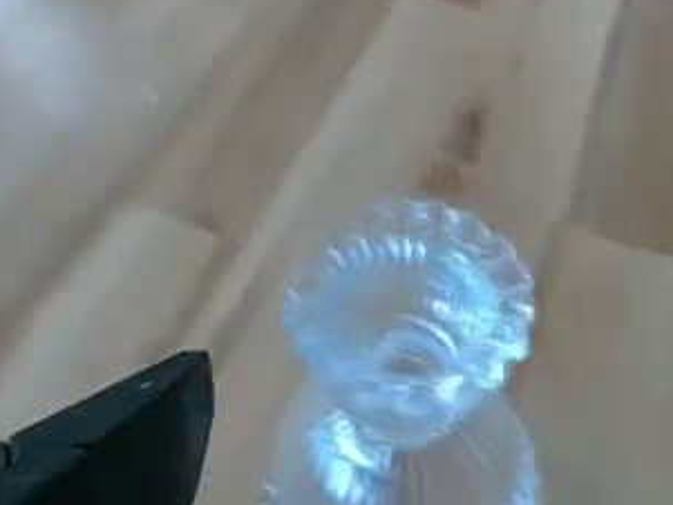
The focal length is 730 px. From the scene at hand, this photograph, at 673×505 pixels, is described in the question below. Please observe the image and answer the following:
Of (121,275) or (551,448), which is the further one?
(121,275)

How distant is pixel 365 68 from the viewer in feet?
0.960

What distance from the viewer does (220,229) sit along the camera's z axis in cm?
24.7

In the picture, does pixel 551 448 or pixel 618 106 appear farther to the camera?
pixel 618 106

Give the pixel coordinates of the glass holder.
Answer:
(408,407)

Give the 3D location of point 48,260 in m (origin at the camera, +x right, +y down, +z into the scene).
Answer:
(-0.093, 0.003, 0.243)

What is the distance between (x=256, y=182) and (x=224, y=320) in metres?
0.057

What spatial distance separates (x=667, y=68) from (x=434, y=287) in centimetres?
21.4

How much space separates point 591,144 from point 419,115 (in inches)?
2.55

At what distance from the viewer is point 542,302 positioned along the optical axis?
221mm

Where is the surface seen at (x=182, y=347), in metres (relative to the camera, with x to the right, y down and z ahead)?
(-0.045, 0.029, 0.220)

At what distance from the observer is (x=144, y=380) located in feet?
0.311

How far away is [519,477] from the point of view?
18.8 cm

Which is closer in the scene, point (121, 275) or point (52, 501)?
point (52, 501)

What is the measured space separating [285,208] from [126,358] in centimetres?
7.1

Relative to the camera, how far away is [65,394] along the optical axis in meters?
0.213

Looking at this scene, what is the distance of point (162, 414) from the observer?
0.090 meters

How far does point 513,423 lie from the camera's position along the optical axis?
19.7 centimetres
